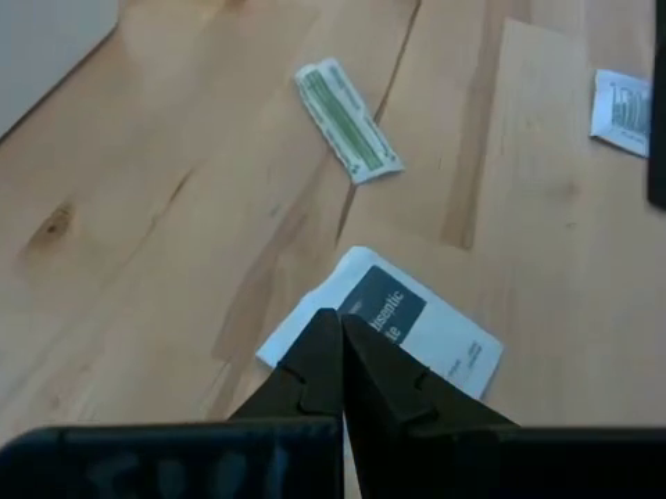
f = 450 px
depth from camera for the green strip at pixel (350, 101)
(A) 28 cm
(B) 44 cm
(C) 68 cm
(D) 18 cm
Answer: (D)
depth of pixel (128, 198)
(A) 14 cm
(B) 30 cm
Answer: (A)
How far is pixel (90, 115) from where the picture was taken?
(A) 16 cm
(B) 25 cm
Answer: (A)
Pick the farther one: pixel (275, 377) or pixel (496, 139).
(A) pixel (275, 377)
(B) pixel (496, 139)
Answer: (B)
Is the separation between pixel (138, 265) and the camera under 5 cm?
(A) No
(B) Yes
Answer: (A)
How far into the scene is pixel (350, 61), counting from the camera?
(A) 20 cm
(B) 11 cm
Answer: (A)
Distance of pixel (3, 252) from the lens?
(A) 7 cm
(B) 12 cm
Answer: (B)
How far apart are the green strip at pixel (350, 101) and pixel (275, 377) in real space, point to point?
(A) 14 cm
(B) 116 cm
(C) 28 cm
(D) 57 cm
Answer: (A)
